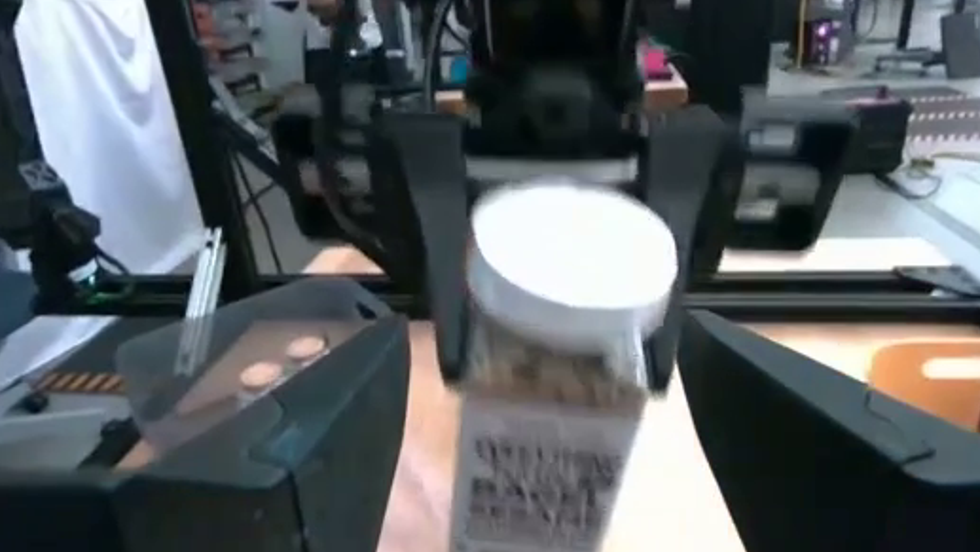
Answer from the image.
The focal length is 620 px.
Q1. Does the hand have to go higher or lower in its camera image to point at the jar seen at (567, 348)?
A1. down

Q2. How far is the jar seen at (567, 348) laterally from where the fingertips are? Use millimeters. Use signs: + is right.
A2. 8

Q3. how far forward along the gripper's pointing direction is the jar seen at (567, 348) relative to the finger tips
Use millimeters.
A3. 16

